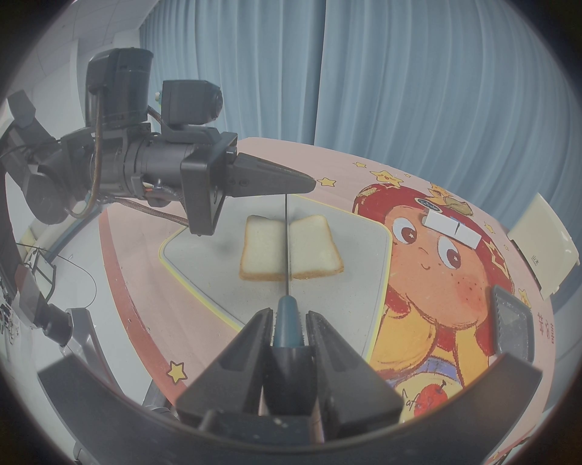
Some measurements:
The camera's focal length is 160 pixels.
The surface at x=337, y=339 — depth?
Answer: 0.064 meters
How far is the surface at x=321, y=323 from me, looking through this camera?
Answer: 0.077 meters
Range to the surface at x=341, y=273?
Answer: 0.154 meters
Is the surface at x=265, y=285 farther from the camera than the surface at x=222, y=118, or is it the other way around?
Answer: the surface at x=222, y=118
Let me know the depth of the surface at x=412, y=353.
Answer: 0.095 meters
